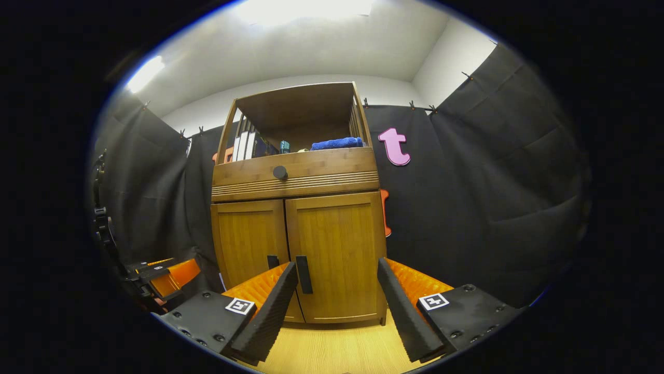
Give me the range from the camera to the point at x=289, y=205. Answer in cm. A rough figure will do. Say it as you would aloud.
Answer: Forty-seven centimetres
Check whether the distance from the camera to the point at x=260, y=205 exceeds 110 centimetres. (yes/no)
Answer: No
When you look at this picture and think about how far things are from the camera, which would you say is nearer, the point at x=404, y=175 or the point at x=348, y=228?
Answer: The point at x=348, y=228
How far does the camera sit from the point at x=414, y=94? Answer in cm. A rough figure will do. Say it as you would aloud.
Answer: Two hundred twelve centimetres
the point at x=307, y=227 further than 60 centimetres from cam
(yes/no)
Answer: No
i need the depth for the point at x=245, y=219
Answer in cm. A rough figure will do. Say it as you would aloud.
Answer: Forty-six centimetres
